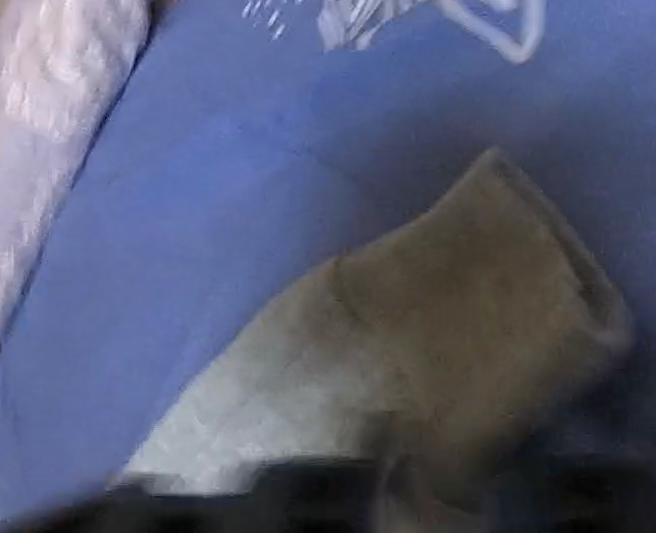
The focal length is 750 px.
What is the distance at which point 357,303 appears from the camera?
13.7cm

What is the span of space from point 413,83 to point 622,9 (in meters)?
0.061

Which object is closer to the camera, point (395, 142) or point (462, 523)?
point (462, 523)

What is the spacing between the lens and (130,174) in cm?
35.5

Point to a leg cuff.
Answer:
(496, 298)

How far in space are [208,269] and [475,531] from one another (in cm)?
14.9

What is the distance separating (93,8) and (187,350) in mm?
381

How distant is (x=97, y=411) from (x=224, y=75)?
14.0 cm

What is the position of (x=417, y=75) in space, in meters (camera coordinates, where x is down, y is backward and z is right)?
(-0.046, -0.181, 0.021)

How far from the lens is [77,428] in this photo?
0.960 feet

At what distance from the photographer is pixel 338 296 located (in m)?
0.141

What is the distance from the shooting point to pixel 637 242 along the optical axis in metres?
0.109

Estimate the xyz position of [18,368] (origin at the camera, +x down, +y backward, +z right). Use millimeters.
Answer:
(57, -403, -175)

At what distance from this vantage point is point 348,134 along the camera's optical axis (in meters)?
0.200

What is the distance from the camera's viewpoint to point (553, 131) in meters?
0.134

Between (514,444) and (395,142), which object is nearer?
(514,444)

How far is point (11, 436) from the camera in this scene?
0.371 metres

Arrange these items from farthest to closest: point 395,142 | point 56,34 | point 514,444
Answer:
point 56,34 → point 395,142 → point 514,444
